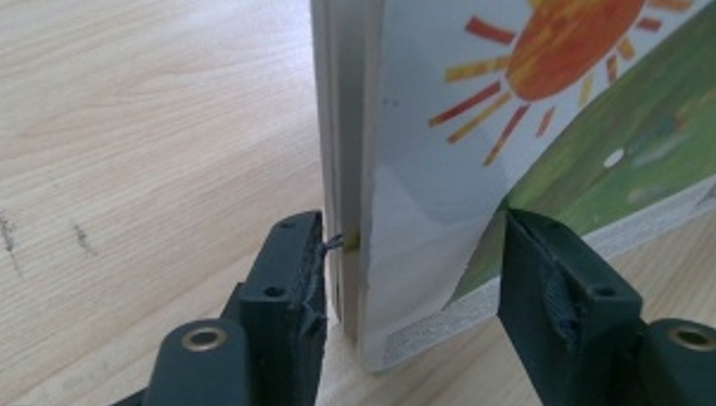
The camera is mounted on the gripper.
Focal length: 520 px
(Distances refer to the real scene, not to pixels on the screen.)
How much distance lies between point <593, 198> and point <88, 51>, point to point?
About 22.7 centimetres
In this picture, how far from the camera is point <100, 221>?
About 17.9 centimetres
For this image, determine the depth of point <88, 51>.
About 24.0 centimetres
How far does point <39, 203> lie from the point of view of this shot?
About 18.4 centimetres
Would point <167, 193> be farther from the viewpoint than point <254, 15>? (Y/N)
N
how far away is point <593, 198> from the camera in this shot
About 11.7 centimetres
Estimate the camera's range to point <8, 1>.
About 26.6 centimetres
